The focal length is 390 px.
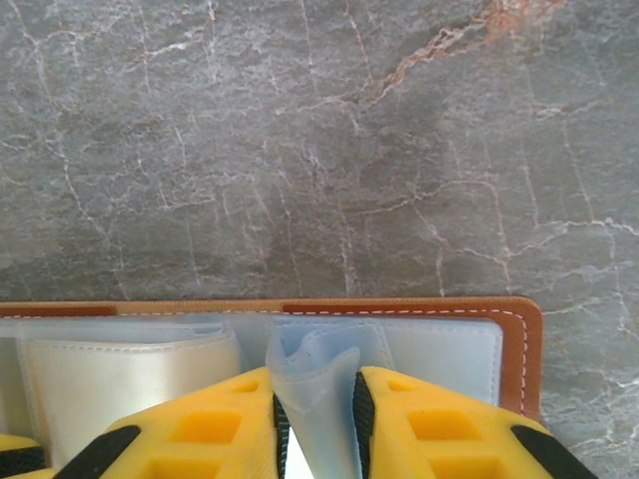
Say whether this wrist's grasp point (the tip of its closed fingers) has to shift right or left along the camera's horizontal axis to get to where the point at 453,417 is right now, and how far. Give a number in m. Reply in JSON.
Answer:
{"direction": "right", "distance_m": 0.023}

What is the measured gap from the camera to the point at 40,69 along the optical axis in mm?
90

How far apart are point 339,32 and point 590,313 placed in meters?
0.08

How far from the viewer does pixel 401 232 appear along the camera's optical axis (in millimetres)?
88

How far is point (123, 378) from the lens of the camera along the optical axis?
0.09 meters

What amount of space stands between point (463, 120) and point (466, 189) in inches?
0.57

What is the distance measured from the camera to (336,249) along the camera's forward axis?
0.09 metres

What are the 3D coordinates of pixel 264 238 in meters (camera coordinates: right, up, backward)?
(-0.014, 0.000, -0.092)

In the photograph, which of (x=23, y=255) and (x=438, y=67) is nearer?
(x=438, y=67)

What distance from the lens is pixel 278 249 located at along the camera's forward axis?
92 mm

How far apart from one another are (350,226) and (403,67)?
3.5 cm

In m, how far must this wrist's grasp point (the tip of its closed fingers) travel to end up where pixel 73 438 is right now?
0.07

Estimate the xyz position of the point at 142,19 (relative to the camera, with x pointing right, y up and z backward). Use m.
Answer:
(-0.040, 0.047, -0.085)

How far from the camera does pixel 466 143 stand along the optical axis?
0.08m

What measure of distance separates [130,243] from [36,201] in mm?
26

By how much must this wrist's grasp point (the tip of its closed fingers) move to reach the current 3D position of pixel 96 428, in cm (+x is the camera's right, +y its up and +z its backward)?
(-5.6, -1.2, -0.1)

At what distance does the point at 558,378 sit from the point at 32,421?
5.18 inches

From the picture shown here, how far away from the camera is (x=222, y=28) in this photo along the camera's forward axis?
83 millimetres

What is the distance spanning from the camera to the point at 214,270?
0.313 ft

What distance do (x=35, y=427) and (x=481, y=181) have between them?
0.413 feet

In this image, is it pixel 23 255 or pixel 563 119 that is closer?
pixel 563 119

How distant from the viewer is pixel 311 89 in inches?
3.28

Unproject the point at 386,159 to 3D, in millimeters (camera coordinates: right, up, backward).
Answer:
(14, 17, -85)
